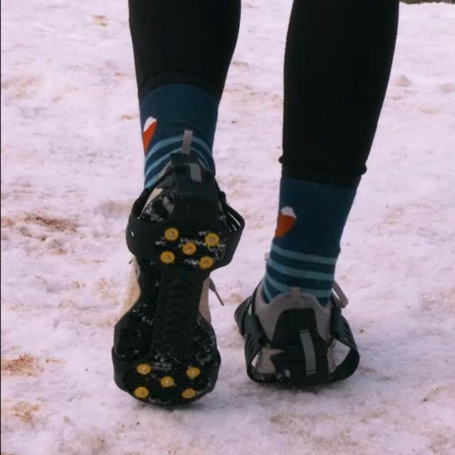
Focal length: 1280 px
What's the actual width across the blue striped sock at (x=307, y=239)?
Answer:
roughly 0.07 meters
How wide is the boot sole at (x=172, y=324), so I know how far to open the claw?
Answer:
roughly 0.09 meters
wondering how long the grey hiking boot at (x=173, y=286) is
Answer:
roughly 0.27 meters
What's the z-distance of the boot sole at (x=172, y=324) from the camera?
Answer:
roughly 1.27 meters
